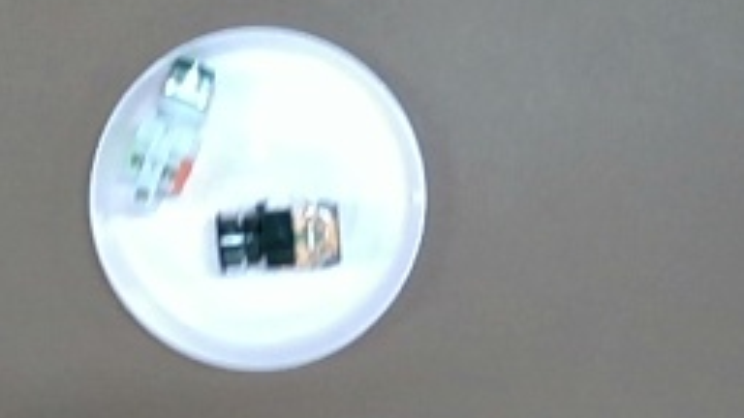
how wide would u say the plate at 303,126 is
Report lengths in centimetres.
18.3

